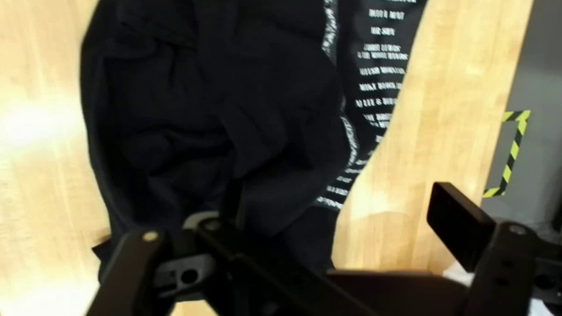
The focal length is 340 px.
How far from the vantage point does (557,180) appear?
218.0 cm

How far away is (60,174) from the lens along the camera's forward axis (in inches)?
12.14

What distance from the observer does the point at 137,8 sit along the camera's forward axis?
25.6cm

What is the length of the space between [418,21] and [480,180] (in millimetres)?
257

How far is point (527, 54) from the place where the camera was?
172.4 centimetres

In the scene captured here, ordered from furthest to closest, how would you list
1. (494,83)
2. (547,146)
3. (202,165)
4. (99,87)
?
1. (547,146)
2. (494,83)
3. (202,165)
4. (99,87)

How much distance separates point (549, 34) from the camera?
1717 millimetres

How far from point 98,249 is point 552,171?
2.590 meters

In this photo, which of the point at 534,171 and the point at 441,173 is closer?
the point at 441,173

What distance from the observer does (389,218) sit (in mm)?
446

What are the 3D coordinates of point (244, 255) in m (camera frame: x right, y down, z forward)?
(-0.010, 0.026, 0.091)

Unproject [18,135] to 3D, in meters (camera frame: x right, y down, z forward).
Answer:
(-0.225, -0.020, 0.287)

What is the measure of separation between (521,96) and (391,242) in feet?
5.984

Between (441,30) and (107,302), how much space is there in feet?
1.296

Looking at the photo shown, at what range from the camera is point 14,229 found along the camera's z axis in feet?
1.035

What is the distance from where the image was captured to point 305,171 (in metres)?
0.324

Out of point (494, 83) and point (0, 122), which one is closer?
point (0, 122)

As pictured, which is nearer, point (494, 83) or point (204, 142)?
point (204, 142)

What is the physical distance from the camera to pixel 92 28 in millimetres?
263

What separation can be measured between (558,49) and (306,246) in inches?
81.90

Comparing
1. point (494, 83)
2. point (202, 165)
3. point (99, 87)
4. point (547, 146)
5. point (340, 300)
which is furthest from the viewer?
point (547, 146)

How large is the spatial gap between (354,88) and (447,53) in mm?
130

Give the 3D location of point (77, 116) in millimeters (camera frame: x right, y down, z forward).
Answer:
(-179, -37, 294)
